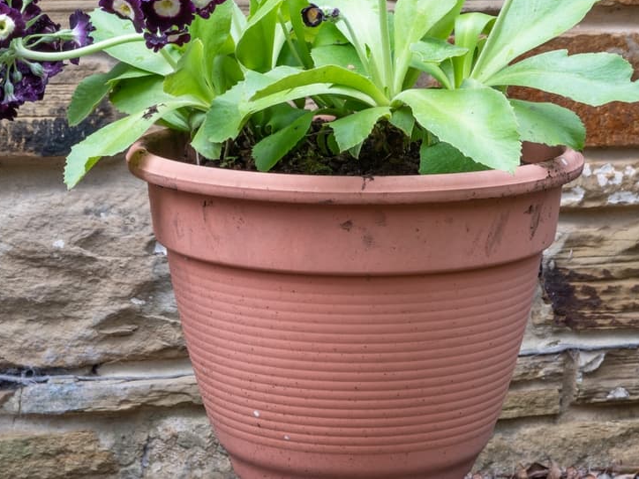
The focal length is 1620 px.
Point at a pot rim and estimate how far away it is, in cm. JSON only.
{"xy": [339, 187], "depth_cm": 80.4}
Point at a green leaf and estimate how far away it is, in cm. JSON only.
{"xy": [576, 77], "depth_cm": 86.3}
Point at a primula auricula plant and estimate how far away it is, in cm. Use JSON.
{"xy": [317, 14], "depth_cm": 88.9}
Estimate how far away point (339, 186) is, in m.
0.804
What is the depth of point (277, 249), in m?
0.822
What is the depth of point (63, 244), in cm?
111.9
